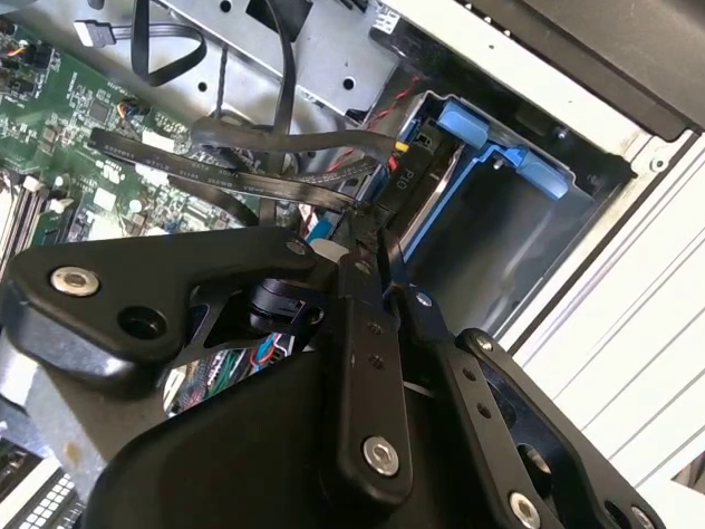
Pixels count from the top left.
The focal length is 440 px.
I want to know how far the table slats @ (655, 365) is from the camera.
Answer:
34.1 centimetres.
Which is nearest the camera out of the spot at pixel (303, 167) and the spot at pixel (51, 397)?
Answer:
The spot at pixel (51, 397).
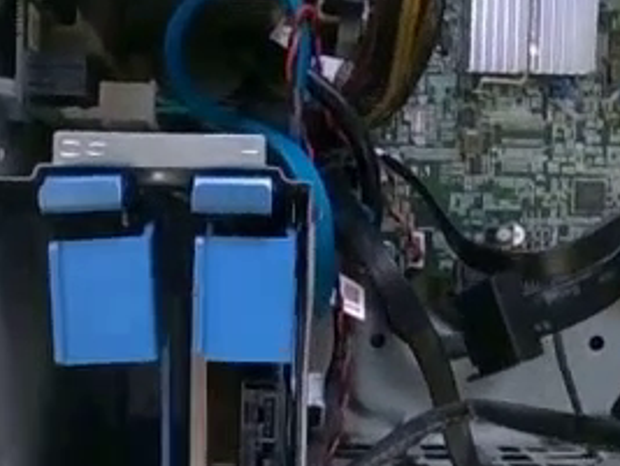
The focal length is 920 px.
I want to know how far the disk @ (247, 462) is from the camera.
Answer:
19.6 centimetres.
Which is nearest the camera out of the spot at pixel (356, 128) and the spot at pixel (551, 406)?
Answer:
The spot at pixel (356, 128).
